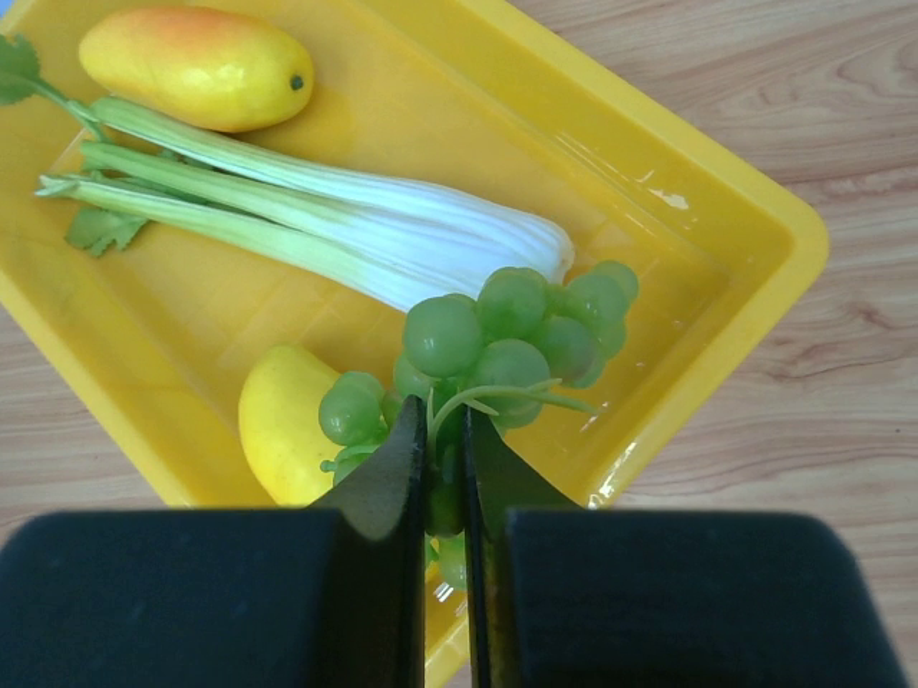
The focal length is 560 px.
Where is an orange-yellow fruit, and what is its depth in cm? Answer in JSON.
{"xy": [194, 65], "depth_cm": 25.4}
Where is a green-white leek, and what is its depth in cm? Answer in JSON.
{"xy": [317, 215], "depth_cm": 24.9}
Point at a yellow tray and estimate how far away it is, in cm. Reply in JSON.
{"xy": [746, 188], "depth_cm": 19.1}
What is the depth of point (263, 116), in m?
0.27
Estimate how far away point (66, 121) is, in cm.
31.4
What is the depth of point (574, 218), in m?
0.26
